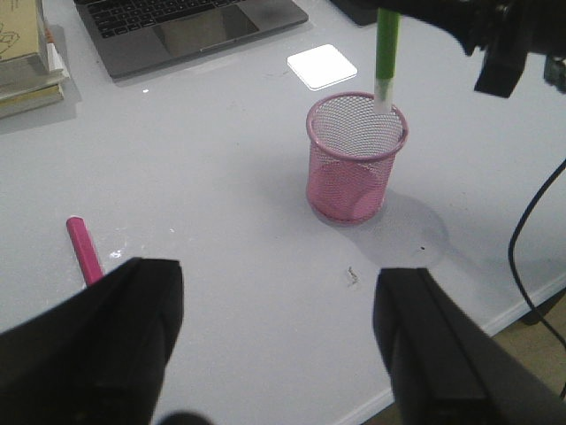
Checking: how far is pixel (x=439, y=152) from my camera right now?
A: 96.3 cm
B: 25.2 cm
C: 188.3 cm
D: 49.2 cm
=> D: 49.2 cm
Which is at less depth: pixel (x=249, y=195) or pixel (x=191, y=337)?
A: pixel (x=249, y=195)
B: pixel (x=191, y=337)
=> B: pixel (x=191, y=337)
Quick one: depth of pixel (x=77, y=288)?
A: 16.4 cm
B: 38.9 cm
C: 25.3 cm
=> B: 38.9 cm
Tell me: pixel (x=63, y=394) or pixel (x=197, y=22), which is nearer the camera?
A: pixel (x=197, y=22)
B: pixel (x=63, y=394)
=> B: pixel (x=63, y=394)
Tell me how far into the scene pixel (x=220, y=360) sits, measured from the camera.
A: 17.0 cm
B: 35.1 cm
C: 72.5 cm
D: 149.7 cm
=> B: 35.1 cm
